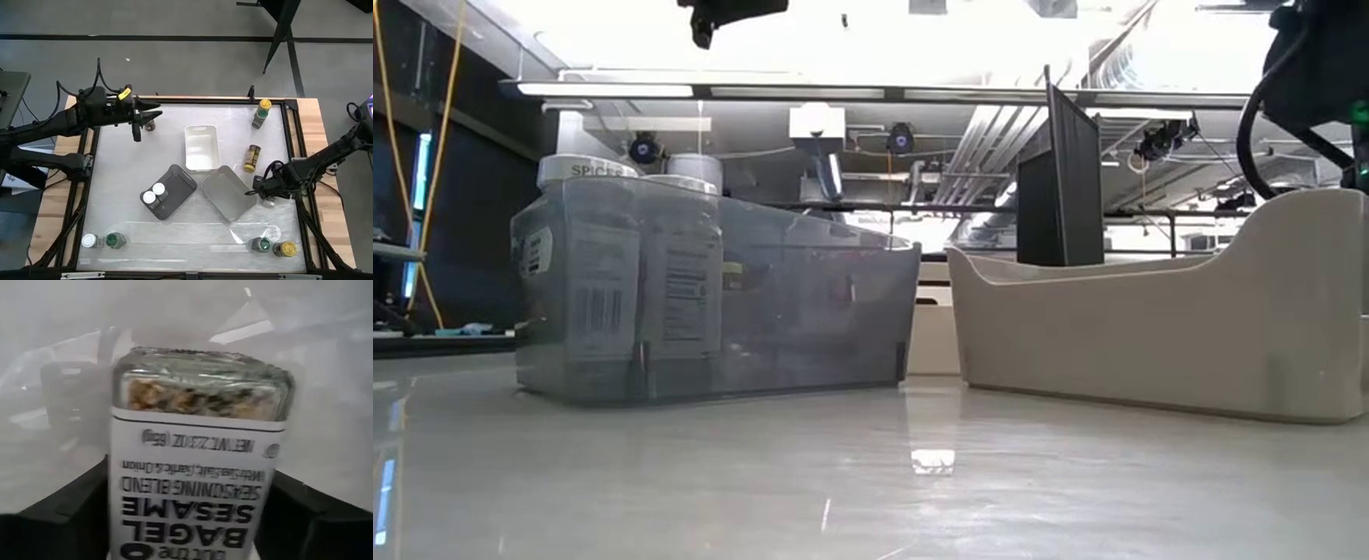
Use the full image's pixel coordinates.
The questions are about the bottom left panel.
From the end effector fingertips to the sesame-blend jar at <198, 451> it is 4.4cm.
